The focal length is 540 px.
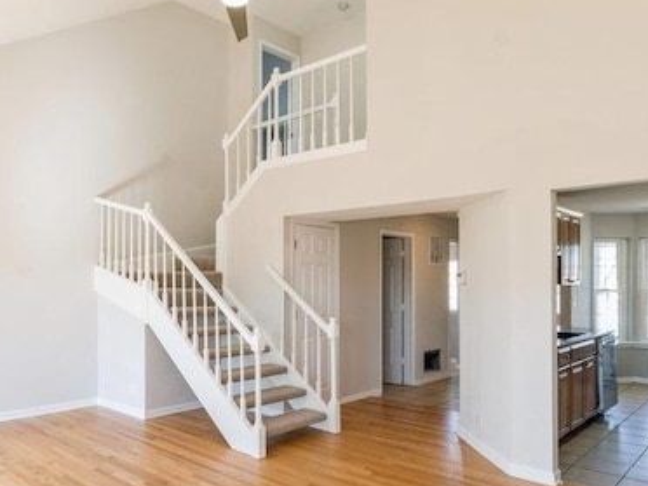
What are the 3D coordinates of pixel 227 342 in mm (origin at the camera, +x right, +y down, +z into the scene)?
(-978, 998, 5272)

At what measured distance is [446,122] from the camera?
14.9ft

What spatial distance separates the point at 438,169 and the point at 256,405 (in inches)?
94.5

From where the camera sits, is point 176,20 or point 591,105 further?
point 176,20

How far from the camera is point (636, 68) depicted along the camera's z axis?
12.6 feet

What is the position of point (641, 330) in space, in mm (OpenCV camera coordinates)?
(4453, 1290, 8494)

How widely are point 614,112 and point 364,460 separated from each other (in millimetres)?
3026

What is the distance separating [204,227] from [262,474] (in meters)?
4.29

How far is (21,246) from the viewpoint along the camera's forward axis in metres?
5.47

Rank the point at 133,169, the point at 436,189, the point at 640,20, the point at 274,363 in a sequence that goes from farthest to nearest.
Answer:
1. the point at 133,169
2. the point at 274,363
3. the point at 436,189
4. the point at 640,20

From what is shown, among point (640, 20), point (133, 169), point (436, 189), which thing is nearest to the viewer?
point (640, 20)

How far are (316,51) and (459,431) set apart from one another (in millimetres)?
5954

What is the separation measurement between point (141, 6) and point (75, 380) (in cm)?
459

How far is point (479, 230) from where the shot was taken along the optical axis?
15.8 ft

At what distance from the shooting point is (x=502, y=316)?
173 inches

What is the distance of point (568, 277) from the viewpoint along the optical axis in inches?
246

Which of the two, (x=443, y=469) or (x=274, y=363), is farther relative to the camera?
(x=274, y=363)

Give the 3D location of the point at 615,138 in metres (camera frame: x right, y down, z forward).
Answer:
(1.82, -0.65, 3.87)

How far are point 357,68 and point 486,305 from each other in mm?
4666

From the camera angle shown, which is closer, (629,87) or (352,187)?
(629,87)

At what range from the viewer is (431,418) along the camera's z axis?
5.87m

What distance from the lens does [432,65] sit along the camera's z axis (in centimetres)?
463

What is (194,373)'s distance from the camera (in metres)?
4.84
